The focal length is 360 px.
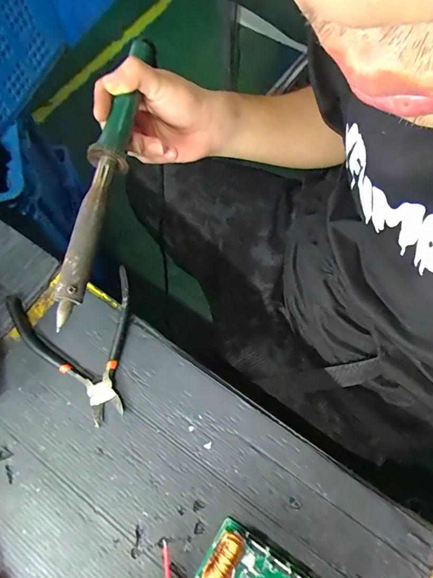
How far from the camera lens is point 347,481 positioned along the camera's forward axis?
12.18 inches

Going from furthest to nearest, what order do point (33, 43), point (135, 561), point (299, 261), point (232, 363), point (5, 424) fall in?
1. point (33, 43)
2. point (232, 363)
3. point (299, 261)
4. point (5, 424)
5. point (135, 561)

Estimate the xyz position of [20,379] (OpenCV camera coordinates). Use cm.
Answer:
(-19.0, 8.8, 34.6)

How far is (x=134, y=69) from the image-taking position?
28.8 centimetres

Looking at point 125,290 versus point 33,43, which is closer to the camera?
point 125,290

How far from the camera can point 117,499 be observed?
12.08 inches

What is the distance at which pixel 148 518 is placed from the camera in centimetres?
30.2

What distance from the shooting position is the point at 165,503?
30.6 cm

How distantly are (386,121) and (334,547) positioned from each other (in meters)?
0.333

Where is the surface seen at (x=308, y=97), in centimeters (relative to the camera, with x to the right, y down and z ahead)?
(10.0, -20.7, 38.5)

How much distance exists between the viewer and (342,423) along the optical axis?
425 millimetres

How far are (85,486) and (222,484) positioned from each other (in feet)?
0.394

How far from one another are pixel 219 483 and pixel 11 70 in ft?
2.086

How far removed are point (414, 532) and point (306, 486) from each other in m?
0.091

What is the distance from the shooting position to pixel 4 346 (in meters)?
0.364

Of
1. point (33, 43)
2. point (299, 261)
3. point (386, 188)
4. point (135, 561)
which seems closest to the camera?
point (386, 188)

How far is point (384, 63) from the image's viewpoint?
81mm

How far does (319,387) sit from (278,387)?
0.172ft

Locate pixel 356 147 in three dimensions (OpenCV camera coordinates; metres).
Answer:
(0.123, -0.124, 0.312)

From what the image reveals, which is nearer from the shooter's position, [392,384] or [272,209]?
[392,384]

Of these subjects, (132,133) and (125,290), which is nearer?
(132,133)

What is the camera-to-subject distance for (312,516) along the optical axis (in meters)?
0.299

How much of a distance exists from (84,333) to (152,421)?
0.110m
